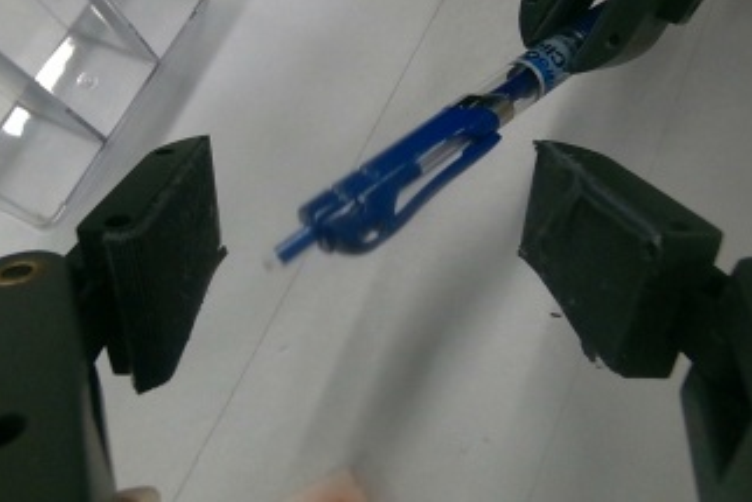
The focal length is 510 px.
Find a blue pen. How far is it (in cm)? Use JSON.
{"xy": [360, 211], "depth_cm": 10.8}
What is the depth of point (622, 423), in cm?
14.3
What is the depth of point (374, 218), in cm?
10.9
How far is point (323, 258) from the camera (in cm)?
17.7
